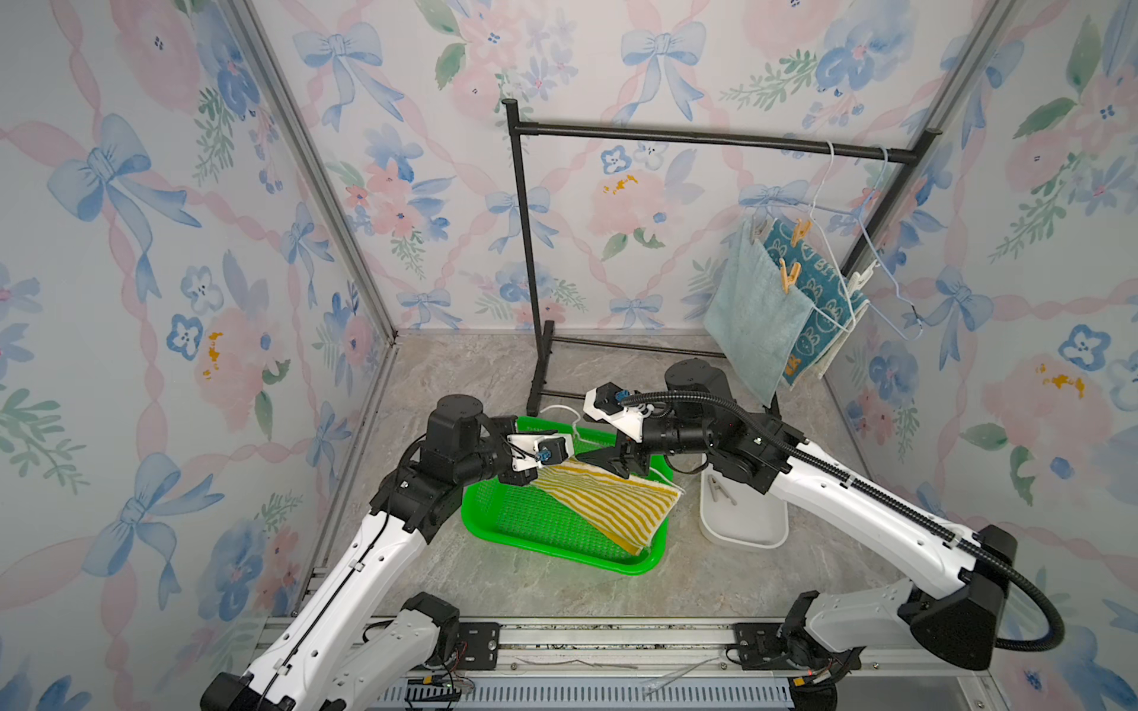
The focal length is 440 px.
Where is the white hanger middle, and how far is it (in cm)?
(835, 258), 70.2 cm
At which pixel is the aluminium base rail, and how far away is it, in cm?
(504, 666), 74.9 cm
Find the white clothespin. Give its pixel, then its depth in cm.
(857, 279), 74.9 cm
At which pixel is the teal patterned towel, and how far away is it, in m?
(801, 259), 0.853 m
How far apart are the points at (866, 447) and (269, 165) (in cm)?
138.7
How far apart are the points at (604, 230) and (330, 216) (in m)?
0.60
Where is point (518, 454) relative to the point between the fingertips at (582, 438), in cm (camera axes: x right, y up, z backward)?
-9.1, -1.7, 4.0
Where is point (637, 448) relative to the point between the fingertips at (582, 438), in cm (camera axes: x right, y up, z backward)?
7.2, -0.2, 7.7
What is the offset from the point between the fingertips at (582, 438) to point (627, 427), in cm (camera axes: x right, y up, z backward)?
5.7, 2.7, 9.3
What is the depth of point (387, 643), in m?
0.57
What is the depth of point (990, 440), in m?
0.73
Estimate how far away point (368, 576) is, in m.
0.45
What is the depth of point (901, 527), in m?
0.43
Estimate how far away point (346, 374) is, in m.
1.07
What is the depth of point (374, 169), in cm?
91.7
